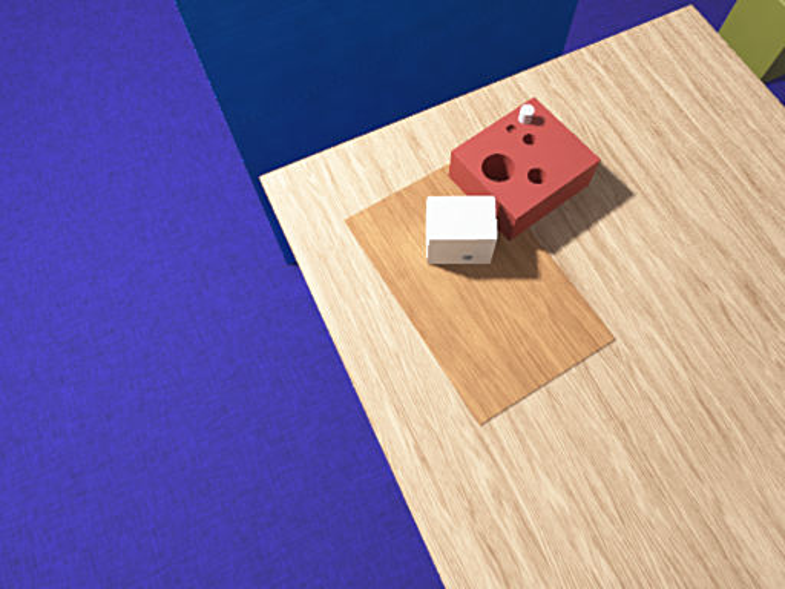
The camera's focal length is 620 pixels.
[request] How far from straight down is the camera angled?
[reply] 23°
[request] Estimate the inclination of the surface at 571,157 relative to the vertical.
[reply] 90°
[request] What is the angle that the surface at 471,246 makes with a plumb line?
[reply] 0°
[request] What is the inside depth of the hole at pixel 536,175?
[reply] 3.0 cm
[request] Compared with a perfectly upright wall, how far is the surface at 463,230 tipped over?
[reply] 88°
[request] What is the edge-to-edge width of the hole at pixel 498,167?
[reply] 4.7 cm
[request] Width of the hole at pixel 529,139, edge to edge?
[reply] 2.0 cm
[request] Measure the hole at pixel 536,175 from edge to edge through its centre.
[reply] 2.7 cm
